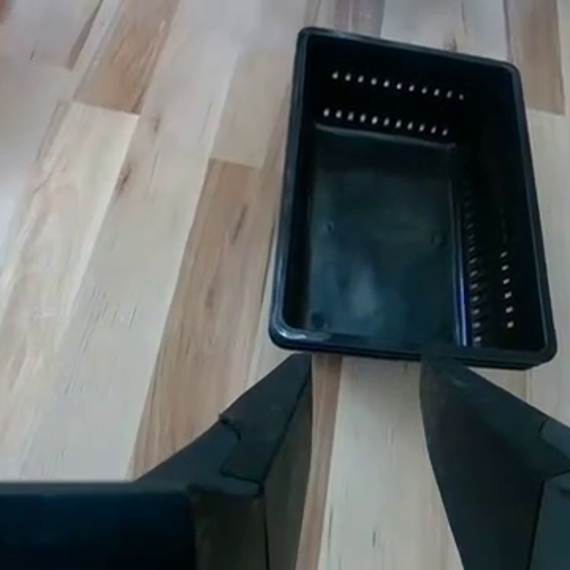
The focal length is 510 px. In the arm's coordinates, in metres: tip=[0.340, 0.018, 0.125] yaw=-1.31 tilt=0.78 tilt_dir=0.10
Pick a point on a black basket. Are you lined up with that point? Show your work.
Black basket: pixel (410, 268)
Spot straight below the gripper: (300, 453)
Error right in the picture: about 0.058 m
Error up in the picture: about 0.097 m
Picture right, in the arm's axes = (cos(yaw), sin(yaw)) = (cos(-1.31), sin(-1.31)) = (0.258, -0.966)
Picture up, in the arm's axes = (-sin(yaw), cos(yaw)) = (0.966, 0.258)
Move = error right * picture right + error up * picture up = 0.058 * (0.258, -0.966) + 0.097 * (0.966, 0.258) = (0.109, -0.031) m
New position = tip + move = (0.340, 0.018) + (0.109, -0.031) = (0.449, -0.013) m
Length of the move = sqrt(0.109^2 + (-0.031)^2) = 0.113 m
Lined up (within 0.02 m)? 0.113 >= 0.02, so no
